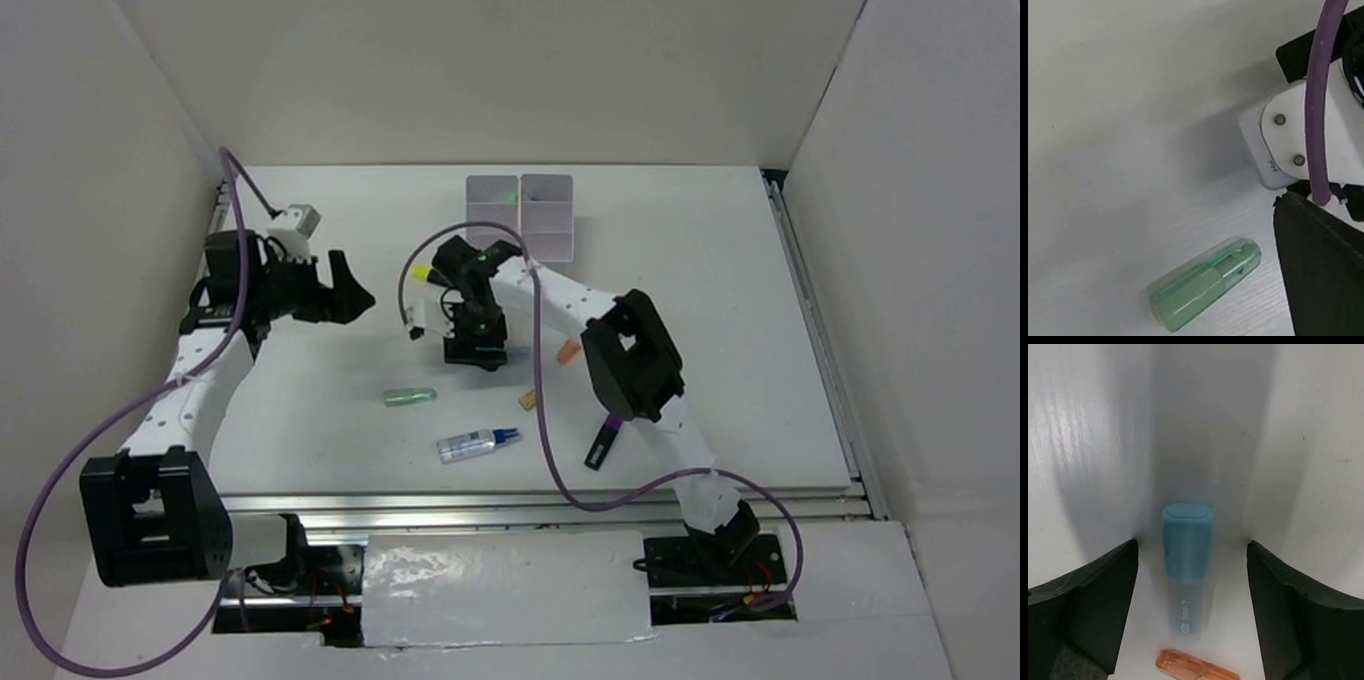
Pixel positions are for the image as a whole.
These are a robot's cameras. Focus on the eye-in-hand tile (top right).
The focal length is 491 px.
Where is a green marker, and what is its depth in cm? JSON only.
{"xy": [1205, 284], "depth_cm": 32.0}
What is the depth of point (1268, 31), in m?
0.374
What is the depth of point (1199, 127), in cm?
34.4
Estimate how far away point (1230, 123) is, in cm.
35.3
